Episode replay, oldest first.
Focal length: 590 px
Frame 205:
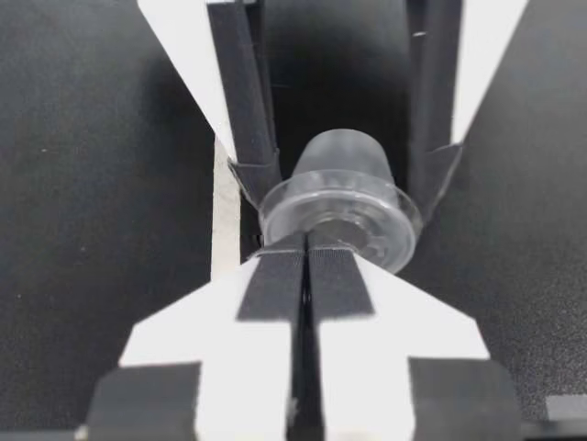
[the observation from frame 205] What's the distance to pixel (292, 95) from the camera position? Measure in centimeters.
about 20.3 centimetres
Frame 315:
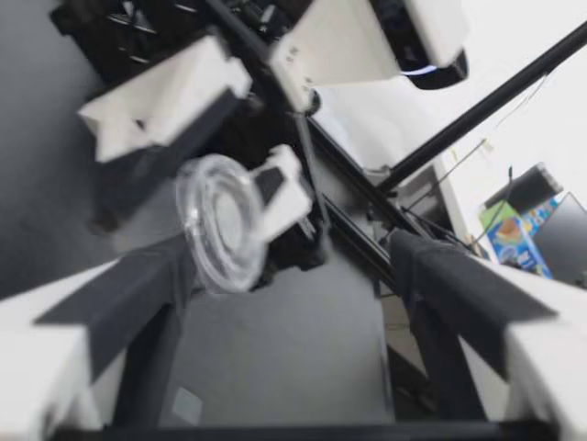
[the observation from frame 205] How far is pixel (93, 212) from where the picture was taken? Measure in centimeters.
about 19.0 centimetres
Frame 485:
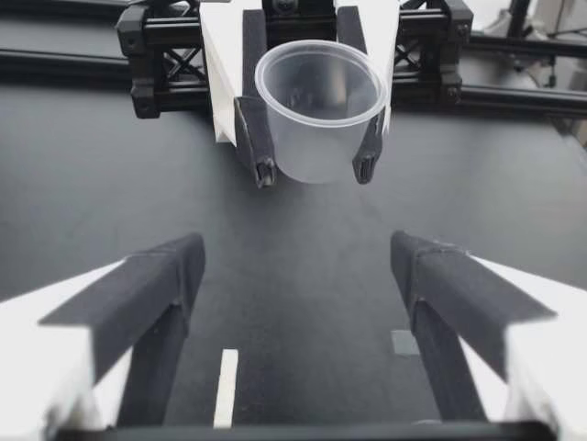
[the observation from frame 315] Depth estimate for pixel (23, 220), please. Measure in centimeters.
about 28.2 centimetres
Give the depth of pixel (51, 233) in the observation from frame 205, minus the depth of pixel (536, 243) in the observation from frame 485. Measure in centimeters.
-19.5 centimetres
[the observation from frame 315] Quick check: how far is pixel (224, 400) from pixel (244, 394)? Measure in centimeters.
about 1.8 centimetres
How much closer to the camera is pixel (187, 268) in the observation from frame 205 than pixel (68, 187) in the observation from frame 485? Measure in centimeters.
20.3 centimetres
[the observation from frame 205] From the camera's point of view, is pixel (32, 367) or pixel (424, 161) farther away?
pixel (32, 367)
